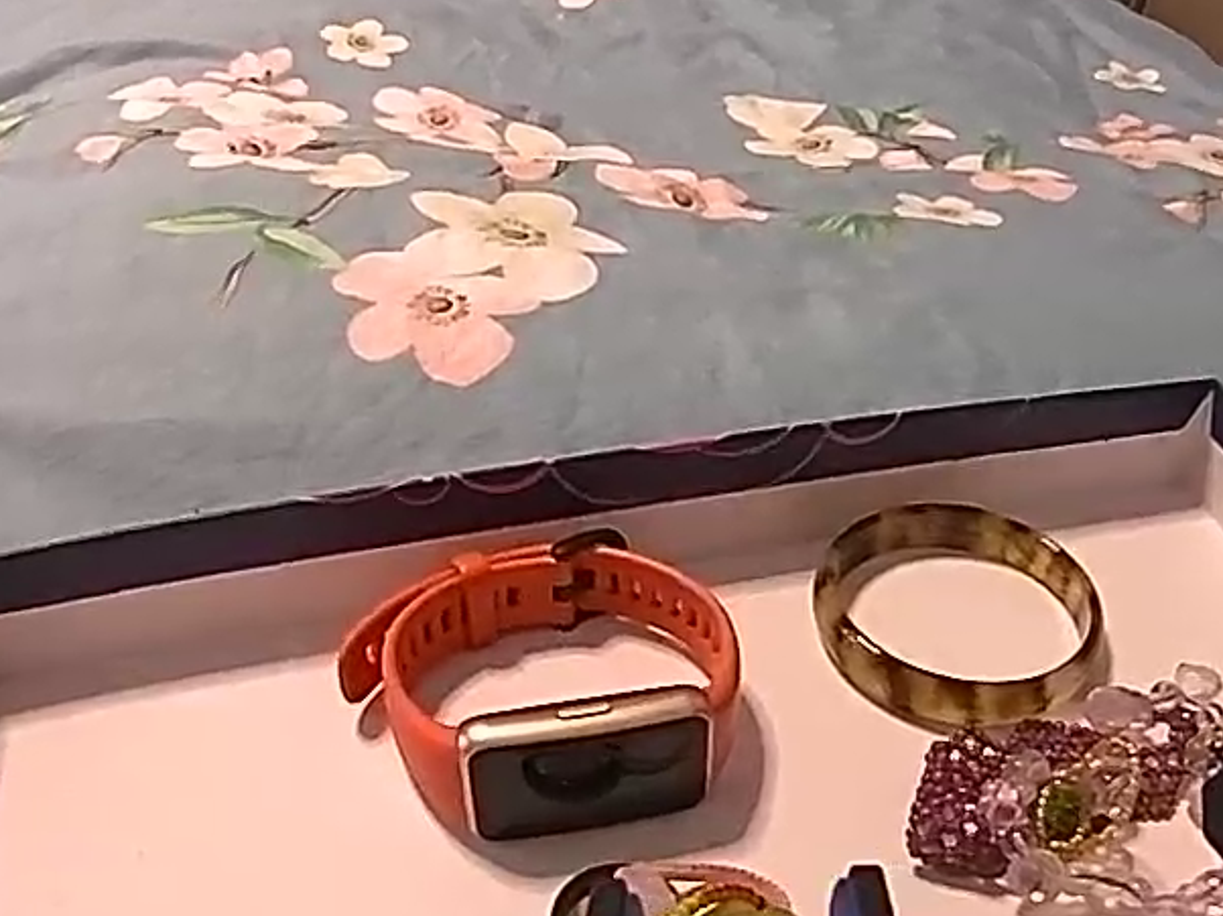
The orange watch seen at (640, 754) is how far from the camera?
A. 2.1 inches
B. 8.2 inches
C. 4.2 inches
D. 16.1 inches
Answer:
B
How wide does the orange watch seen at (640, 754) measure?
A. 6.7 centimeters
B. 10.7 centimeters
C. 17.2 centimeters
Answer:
A
